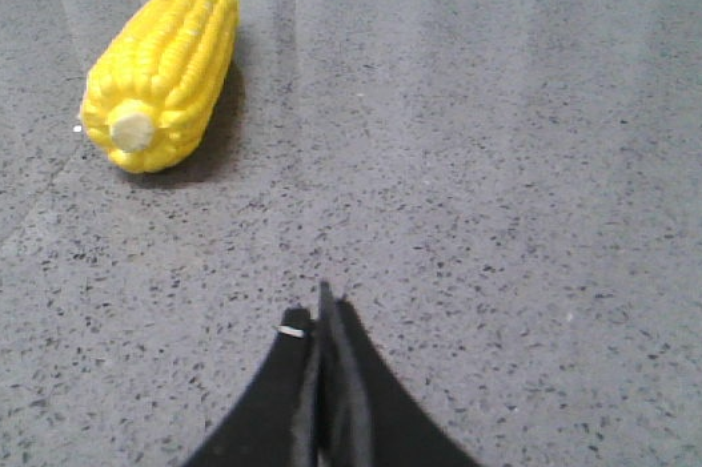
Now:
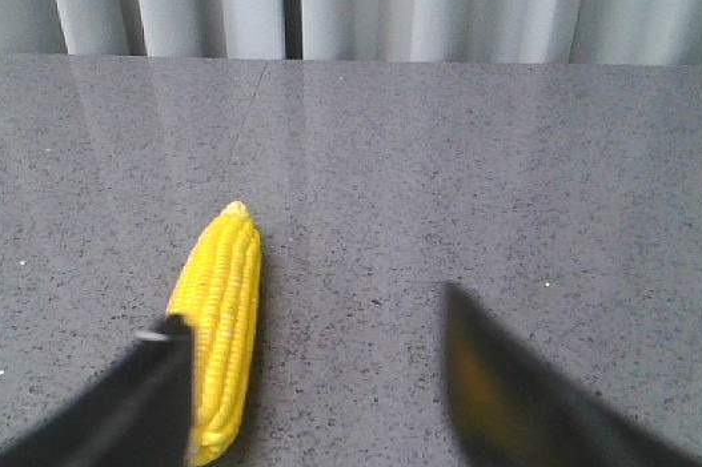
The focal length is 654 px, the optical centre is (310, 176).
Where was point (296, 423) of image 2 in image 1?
[274, 148]
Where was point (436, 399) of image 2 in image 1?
[436, 129]
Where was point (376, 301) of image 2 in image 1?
[368, 66]
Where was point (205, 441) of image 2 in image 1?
[163, 123]
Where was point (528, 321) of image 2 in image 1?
[540, 75]
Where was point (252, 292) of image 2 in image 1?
[225, 25]
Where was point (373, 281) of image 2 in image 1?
[365, 53]
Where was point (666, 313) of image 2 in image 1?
[696, 66]
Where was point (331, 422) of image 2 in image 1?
[314, 147]
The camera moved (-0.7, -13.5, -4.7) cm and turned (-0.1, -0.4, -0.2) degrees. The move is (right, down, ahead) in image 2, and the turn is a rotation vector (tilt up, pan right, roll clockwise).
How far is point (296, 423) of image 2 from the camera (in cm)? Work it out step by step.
Match in image 1: (274, 148)
Lens distortion: small
Corrected for the turn = (274, 148) rotated by (0.1, 0.4, 0.2) degrees = (279, 147)
Parallax in y = 147 - 423 = -276 px
Pixels from centre = 147 - 176 = -29 px
Depth = (focal length × move down - pixels from centre × move ahead) / parallax = (654 × (-13.5) - (-29) × (-4.7)) / (-276) = (-8829 - 136.3) / (-276) = -8965.3 / (-276) = 32.5 cm
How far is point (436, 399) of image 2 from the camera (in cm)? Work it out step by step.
Match in image 1: (436, 129)
Lens distortion: small
Corrected for the turn = (436, 129) rotated by (0.1, 0.4, 0.2) degrees = (441, 128)
Parallax in y = 128 - 399 = -271 px
Pixels from centre = 128 - 176 = -48 px
Depth = (focal length × move down - pixels from centre × move ahead) / parallax = (654 × (-13.5) - (-48) × (-4.7)) / (-271) = (-8829 - 225.6) / (-271) = -9054.6 / (-271) = 33.4 cm
